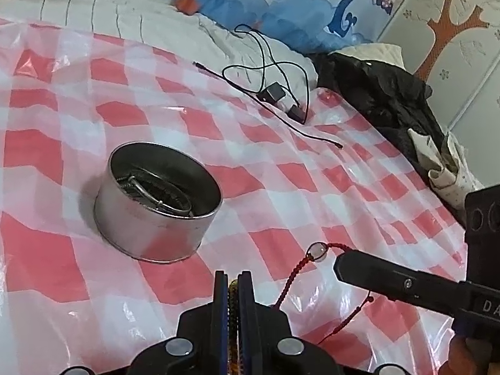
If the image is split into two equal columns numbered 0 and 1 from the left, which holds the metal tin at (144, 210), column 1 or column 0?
column 0

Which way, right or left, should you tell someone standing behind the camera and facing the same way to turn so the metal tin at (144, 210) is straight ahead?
left

